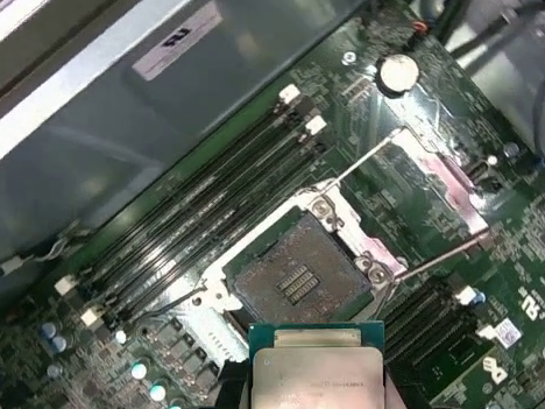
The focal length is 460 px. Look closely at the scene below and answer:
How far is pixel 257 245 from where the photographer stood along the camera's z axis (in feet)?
0.81

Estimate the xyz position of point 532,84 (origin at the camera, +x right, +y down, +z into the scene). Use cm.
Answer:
(15.1, -7.0, 25.9)

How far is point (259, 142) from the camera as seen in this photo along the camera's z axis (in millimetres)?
247

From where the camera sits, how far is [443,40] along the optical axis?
25.8 centimetres

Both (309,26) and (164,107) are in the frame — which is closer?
(164,107)

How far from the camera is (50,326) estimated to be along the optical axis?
244 millimetres

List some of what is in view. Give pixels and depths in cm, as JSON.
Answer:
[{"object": "cpu", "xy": [316, 404], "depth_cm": 14.4}, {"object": "open black socket", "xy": [299, 274], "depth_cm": 24.5}]

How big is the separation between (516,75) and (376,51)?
86mm

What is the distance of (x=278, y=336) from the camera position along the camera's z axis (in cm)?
14.8

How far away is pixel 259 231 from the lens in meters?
0.25

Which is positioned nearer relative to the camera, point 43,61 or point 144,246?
point 43,61

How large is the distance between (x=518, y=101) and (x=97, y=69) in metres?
0.24

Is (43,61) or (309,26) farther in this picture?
(309,26)

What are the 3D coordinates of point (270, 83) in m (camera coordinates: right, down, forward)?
(-0.001, -0.065, 0.249)

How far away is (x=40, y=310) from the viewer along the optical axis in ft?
0.83

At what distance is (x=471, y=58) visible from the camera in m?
0.26

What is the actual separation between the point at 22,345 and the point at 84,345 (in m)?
0.03

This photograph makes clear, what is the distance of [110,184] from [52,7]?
0.398 feet
